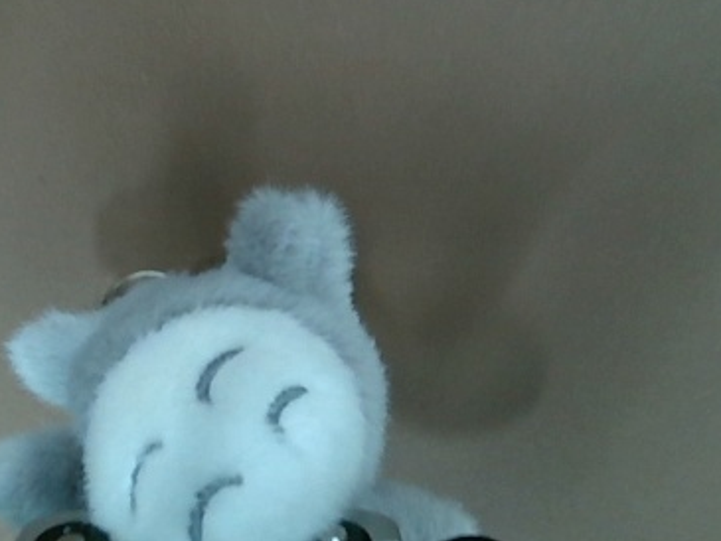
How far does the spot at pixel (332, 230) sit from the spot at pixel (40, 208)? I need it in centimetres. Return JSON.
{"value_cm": 8.2}
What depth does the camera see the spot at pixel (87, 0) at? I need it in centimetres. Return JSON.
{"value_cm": 15.8}
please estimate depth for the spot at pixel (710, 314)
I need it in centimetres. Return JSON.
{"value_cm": 17.2}
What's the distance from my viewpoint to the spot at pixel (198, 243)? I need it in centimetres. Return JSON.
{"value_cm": 17.9}
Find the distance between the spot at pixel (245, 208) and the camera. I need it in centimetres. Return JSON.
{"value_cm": 15.0}
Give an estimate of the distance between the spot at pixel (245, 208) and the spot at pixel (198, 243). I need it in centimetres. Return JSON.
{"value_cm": 3.3}
